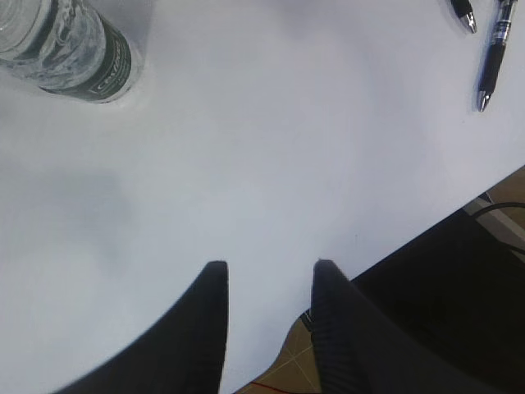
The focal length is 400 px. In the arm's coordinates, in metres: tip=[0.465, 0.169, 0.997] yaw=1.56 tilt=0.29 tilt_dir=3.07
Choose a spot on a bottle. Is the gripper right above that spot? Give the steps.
Bottle: at (59, 45)
Going straight down, the gripper lands at: (262, 198)
Gap right in the picture: about -0.108 m
Gap up in the picture: about 0.095 m
Picture right, in the arm's axes = (cos(yaw), sin(yaw)) = (cos(1.56), sin(1.56)) = (0.011, 1.000)
Picture up, in the arm's axes = (-sin(yaw), cos(yaw)) = (-1.000, 0.011)
Move = gap right * picture right + gap up * picture up = -0.108 * (0.011, 1.000) + 0.095 * (-1.000, 0.011) = (-0.096, -0.107) m
Target = tip + move = (0.465, 0.169) + (-0.096, -0.107) = (0.369, 0.062) m
Length of the move = sqrt((-0.096)^2 + (-0.107)^2) = 0.144 m
Lined up (within 0.02 m)? 0.144 >= 0.02, so no
